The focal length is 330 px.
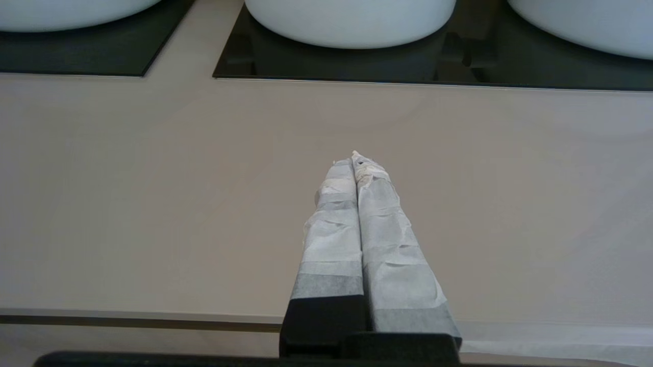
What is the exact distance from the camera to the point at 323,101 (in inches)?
13.64

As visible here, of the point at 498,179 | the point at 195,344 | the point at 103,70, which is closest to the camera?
the point at 195,344

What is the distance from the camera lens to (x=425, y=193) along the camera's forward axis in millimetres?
273

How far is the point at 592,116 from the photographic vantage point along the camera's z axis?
33.0cm

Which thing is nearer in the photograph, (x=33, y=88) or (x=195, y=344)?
(x=195, y=344)

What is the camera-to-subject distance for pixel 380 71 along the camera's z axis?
1.234 feet

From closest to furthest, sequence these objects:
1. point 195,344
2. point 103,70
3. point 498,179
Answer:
point 195,344
point 498,179
point 103,70

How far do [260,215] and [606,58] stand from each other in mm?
443

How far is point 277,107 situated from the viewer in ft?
1.119

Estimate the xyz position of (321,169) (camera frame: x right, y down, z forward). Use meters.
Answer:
(-0.006, -0.014, 0.290)

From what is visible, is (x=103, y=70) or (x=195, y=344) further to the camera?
(x=103, y=70)

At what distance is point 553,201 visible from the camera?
268mm

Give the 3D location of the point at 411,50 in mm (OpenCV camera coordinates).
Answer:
(103, -166, 402)

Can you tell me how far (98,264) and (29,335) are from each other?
5.3 centimetres

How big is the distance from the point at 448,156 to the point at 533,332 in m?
0.153

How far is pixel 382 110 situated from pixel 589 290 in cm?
22.5

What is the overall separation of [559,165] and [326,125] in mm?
216

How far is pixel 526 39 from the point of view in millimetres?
420

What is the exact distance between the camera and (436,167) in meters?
0.290

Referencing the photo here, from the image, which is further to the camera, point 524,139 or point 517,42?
point 517,42

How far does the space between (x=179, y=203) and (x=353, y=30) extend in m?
0.273

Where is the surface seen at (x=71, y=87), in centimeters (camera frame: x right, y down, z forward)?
(-29.0, -11.0, 36.6)

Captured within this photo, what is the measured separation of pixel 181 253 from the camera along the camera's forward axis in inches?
9.49
